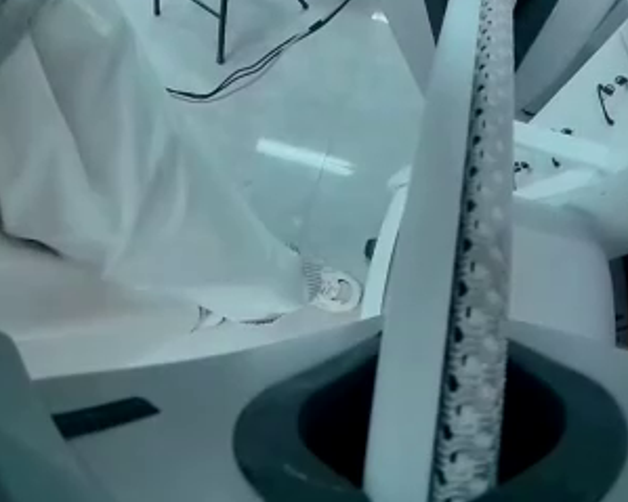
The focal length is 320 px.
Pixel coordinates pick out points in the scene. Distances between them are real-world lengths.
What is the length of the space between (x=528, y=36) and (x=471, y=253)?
8.3cm

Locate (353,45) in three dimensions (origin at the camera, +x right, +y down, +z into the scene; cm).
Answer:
(10.6, -78.0, 106.0)

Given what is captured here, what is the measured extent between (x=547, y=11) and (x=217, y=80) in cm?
115.3

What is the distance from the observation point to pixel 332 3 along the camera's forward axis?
3.630 ft

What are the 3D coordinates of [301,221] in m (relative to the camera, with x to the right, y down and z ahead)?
(-0.036, -0.081, 0.929)

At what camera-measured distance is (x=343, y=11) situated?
1096 millimetres

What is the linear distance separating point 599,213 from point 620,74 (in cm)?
32.8

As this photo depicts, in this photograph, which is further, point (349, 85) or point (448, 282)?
point (349, 85)

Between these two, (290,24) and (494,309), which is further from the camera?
(290,24)

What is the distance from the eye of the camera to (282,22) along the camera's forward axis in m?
1.081

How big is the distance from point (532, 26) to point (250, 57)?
1185 mm

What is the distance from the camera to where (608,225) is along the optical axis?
0.568 m

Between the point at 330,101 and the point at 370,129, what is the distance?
17.0 cm

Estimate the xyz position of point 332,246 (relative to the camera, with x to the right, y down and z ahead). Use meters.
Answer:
(0.051, -0.011, 0.916)

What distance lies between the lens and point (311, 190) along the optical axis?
3.113 ft

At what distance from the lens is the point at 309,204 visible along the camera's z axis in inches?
37.00

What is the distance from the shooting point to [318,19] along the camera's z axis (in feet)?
3.563

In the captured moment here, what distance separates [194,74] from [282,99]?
13.11 inches

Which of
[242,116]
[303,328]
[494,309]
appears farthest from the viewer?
[242,116]

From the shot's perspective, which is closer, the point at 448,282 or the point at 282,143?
the point at 448,282

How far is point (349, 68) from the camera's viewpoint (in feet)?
3.396

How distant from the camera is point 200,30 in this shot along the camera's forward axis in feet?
3.496

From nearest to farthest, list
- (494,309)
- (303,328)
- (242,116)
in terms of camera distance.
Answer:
(494,309), (303,328), (242,116)
